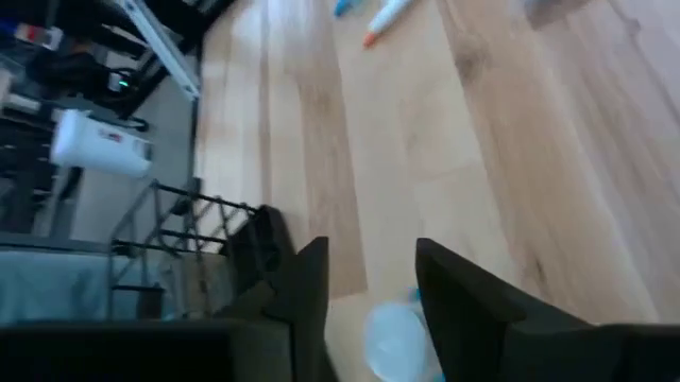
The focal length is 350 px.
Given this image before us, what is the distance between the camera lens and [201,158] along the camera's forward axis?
0.410 meters

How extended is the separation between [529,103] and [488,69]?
0.034 meters

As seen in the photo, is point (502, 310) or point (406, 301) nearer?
point (502, 310)

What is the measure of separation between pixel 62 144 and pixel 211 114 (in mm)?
2593

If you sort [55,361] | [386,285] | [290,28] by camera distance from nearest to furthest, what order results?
1. [55,361]
2. [386,285]
3. [290,28]

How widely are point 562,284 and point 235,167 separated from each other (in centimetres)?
29.6

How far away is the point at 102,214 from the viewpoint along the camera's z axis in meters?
2.543

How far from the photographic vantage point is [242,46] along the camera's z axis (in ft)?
1.339

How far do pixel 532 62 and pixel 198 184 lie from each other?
34.3 centimetres

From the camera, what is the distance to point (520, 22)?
0.189 m

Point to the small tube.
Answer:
[395,334]

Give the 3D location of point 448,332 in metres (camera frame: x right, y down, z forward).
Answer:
(0.025, 0.033, 0.080)

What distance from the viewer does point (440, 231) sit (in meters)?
0.191

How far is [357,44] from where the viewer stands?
27.3 centimetres

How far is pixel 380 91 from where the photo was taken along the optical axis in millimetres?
245

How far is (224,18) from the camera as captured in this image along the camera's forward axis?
465 mm

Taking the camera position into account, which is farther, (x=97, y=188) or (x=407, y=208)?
(x=97, y=188)

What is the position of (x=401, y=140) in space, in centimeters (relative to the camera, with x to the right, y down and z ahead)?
(3.9, -3.3, 22.3)
